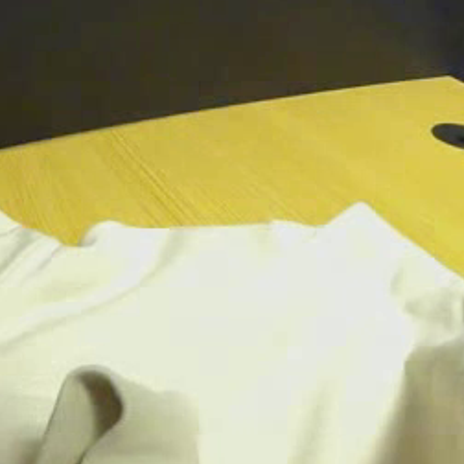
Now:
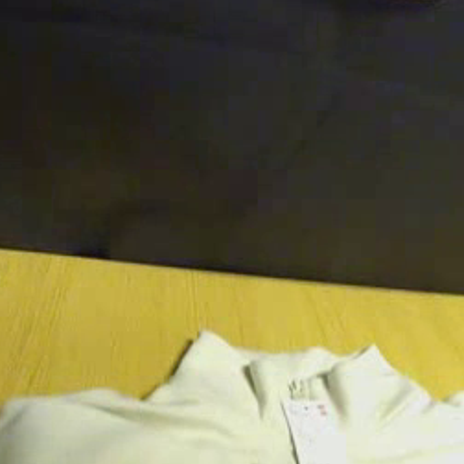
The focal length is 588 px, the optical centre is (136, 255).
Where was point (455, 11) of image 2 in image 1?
out of view
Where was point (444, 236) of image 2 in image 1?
[50, 50]
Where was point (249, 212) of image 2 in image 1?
out of view
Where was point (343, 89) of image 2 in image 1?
out of view
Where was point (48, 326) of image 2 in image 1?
out of view
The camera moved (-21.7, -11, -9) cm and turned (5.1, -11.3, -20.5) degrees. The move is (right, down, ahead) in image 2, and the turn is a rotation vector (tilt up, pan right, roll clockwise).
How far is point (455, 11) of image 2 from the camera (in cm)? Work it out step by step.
Match in image 1: out of view, so can't triangulate
Depth: about 33.5 cm
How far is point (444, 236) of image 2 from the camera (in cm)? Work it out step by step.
Match in image 1: (50, 50)
Lens distortion: too large to triangulate
Depth: about 50.3 cm
